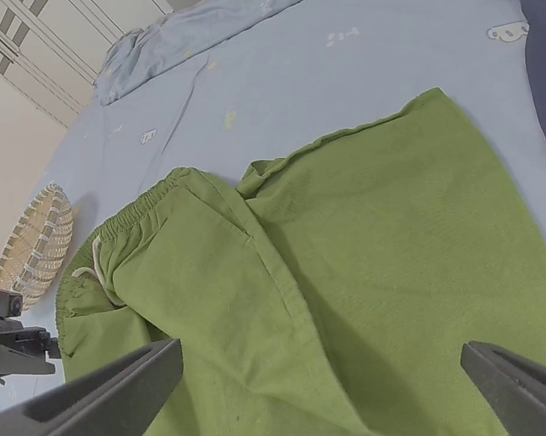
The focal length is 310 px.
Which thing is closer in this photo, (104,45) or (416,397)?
(416,397)

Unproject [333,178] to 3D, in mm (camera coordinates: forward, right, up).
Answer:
(257, 51, 34)

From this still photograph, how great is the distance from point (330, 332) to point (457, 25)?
1.160 feet

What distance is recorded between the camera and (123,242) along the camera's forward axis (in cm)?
35.3

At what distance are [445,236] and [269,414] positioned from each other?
17.0 centimetres

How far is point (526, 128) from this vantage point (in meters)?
0.185

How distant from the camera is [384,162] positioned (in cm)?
23.7

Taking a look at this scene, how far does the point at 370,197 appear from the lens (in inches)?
9.05

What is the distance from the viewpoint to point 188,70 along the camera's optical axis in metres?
0.649

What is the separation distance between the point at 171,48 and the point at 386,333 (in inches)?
33.39

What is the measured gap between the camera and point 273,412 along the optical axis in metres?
0.194

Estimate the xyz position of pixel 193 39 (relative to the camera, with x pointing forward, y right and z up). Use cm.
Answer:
(69.9, -21.0, 44.3)

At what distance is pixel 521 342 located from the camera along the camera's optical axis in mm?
128

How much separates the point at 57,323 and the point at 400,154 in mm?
409

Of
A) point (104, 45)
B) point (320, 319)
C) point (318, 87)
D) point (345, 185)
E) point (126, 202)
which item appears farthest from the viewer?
point (104, 45)

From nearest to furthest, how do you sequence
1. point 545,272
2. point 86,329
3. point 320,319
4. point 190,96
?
1. point 545,272
2. point 320,319
3. point 86,329
4. point 190,96

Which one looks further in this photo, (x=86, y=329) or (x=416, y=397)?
(x=86, y=329)

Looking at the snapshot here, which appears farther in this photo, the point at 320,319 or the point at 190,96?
the point at 190,96

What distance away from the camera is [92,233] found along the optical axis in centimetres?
37.1

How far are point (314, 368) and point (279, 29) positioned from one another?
21.65 inches

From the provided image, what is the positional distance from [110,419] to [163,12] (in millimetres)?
1510

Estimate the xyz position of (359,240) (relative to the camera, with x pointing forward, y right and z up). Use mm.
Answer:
(216, 62, -17)

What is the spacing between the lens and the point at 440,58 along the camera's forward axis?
26.6 cm
